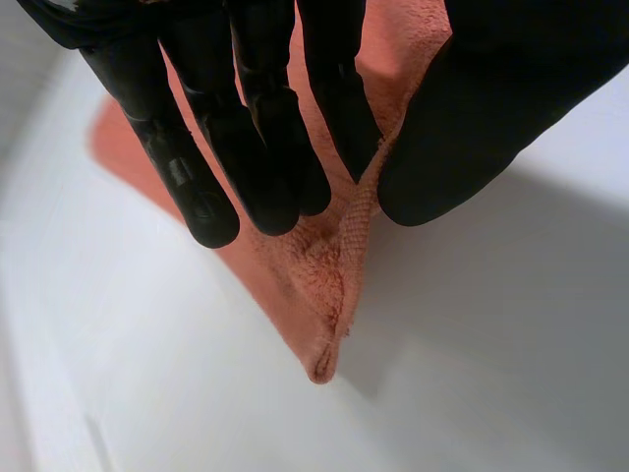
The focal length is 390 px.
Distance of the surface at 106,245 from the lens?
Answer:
About 12.8in.
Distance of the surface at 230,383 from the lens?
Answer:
About 7.8in.
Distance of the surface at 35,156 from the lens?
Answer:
About 22.6in.
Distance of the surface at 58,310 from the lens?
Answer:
About 13.7in.
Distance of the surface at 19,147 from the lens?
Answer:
About 24.3in.
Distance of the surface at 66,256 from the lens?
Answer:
About 14.8in.
